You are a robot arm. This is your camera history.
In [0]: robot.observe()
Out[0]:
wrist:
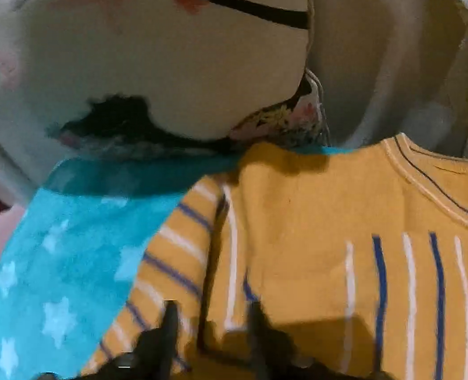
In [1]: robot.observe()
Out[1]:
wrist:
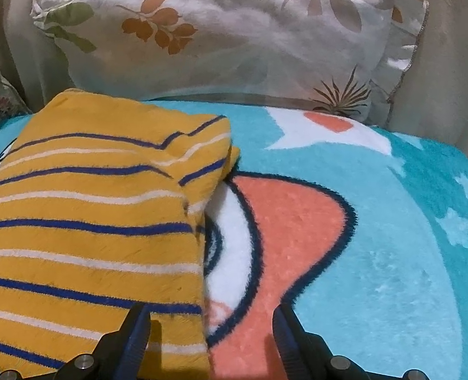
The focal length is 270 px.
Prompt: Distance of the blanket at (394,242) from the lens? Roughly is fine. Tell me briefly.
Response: Its depth is about 20 cm.

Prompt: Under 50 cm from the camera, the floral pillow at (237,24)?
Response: Yes

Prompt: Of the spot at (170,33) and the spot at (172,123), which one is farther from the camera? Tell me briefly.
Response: The spot at (170,33) is deeper.

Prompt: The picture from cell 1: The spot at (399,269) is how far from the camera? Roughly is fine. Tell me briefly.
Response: Somewhere near 18 cm.

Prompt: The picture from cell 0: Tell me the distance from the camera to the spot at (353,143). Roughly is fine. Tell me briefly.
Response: Looks like 29 cm.

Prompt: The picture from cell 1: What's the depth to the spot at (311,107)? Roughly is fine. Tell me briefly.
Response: Somewhere near 34 cm.

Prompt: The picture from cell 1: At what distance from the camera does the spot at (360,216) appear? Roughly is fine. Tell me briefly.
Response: 22 cm.

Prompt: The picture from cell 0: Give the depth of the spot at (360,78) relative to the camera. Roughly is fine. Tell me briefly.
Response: Estimated at 22 cm.

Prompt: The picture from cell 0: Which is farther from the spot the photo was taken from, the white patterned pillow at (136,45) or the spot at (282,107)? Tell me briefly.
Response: the spot at (282,107)

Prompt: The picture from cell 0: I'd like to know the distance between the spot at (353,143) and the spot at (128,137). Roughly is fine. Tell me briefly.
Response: Roughly 23 cm in a straight line.

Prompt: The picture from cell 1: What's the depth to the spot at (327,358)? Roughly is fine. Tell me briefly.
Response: Somewhere near 7 cm.

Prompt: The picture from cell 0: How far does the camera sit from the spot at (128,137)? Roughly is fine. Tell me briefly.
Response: Its depth is about 21 cm.

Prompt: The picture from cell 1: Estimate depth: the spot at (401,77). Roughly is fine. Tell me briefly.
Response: That's 29 cm.

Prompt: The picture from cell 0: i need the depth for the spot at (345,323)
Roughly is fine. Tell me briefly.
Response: Depth: 14 cm.

